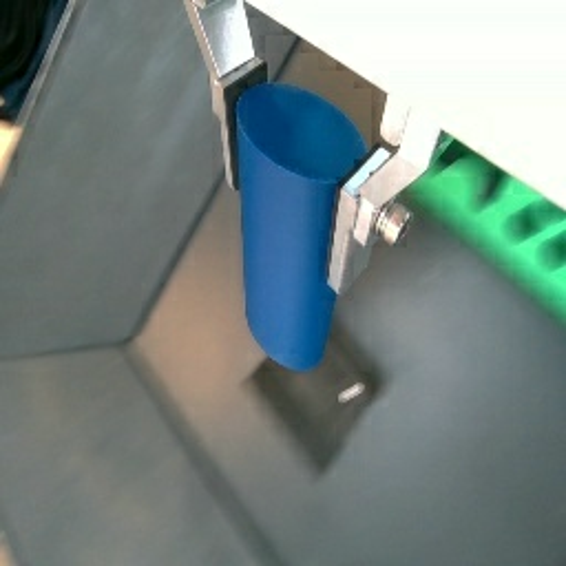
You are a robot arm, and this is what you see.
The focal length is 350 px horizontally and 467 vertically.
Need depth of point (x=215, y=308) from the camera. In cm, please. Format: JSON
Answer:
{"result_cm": 46.8}
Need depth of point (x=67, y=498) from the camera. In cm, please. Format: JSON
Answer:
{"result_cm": 41.4}
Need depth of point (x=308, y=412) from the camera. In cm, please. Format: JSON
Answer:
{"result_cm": 40.9}
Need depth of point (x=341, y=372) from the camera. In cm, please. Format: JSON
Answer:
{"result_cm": 40.1}
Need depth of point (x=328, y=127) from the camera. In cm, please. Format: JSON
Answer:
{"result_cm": 13.0}
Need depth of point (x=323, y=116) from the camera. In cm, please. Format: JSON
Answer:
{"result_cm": 13.3}
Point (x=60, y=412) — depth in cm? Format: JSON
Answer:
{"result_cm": 45.6}
